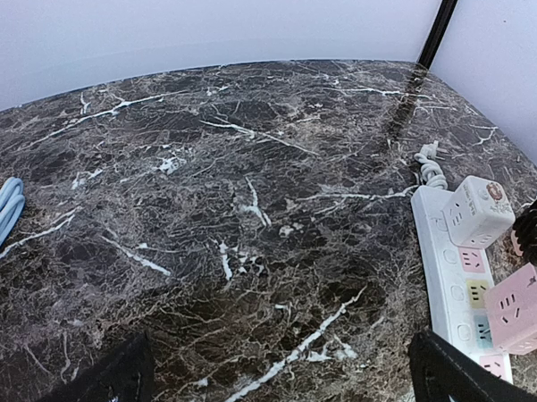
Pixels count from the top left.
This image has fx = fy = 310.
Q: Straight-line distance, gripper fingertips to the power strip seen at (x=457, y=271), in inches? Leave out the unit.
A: 10.1
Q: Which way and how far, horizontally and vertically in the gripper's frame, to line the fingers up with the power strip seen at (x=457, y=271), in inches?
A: 7.1 right, then 3.9 down
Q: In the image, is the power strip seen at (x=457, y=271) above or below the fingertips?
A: above
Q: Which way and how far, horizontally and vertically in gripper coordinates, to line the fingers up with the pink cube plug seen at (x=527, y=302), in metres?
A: 0.194 right, then 0.065 down
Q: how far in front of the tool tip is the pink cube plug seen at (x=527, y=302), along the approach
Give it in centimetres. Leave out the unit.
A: 6.4
